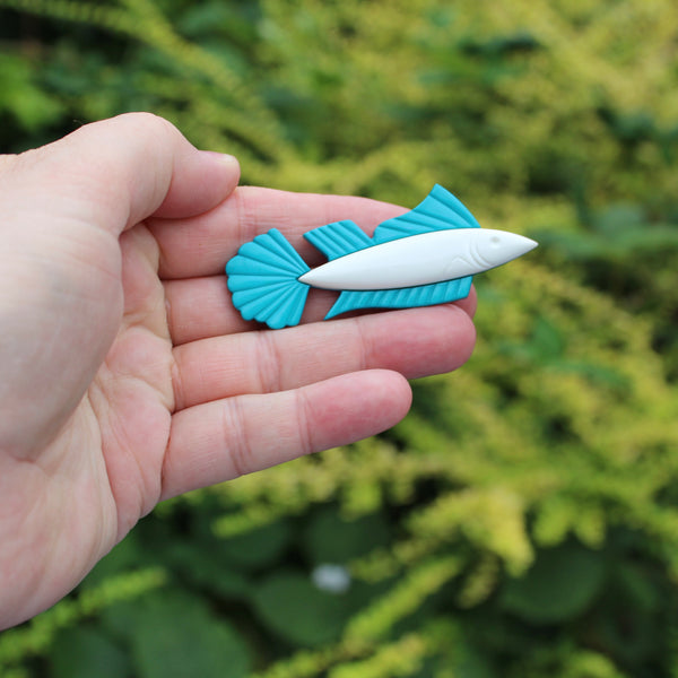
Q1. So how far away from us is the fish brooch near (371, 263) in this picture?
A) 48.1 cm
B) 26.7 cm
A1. B

